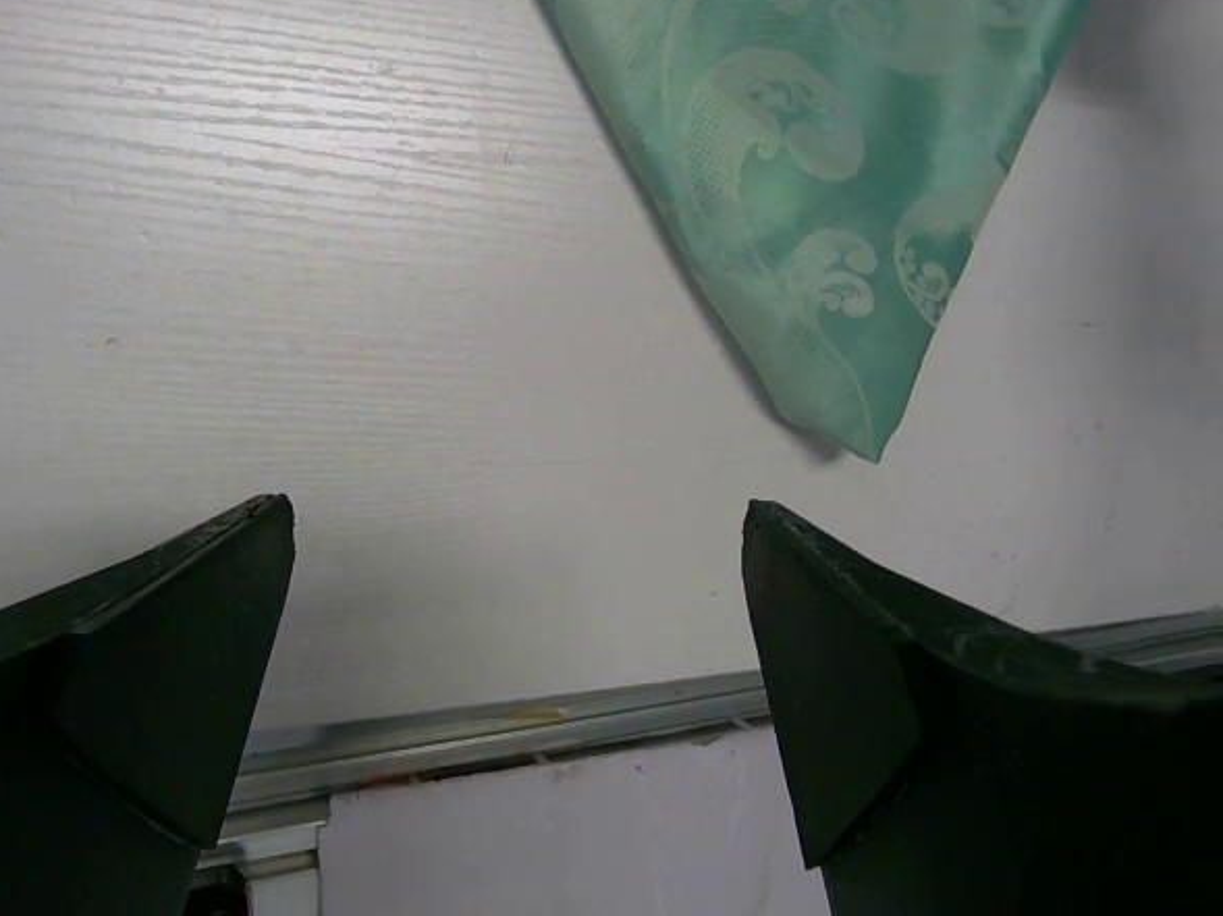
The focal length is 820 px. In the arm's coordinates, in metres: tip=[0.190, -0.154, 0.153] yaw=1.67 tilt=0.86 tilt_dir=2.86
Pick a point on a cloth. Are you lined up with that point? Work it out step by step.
Cloth: pixel (819, 90)
Going straight down, the gripper lands at: (368, 435)
Error right in the picture ≈ 0.174 m
Error up in the picture ≈ 0.129 m
Picture right, in the arm's axes = (cos(yaw), sin(yaw)) = (cos(1.67), sin(1.67)) = (-0.099, 0.995)
Picture up, in the arm's axes = (-sin(yaw), cos(yaw)) = (-0.995, -0.099)
Move = error right · picture right + error up · picture up = 0.174 · (-0.099, 0.995) + 0.129 · (-0.995, -0.099) = (-0.146, 0.160) m
Target = tip + move = (0.190, -0.154) + (-0.146, 0.160) = (0.044, 0.006) m
Length of the move = √((-0.146)² + 0.160²) = 0.217 m
Lined up (within 0.02 m)? 0.217 ≥ 0.02, so no
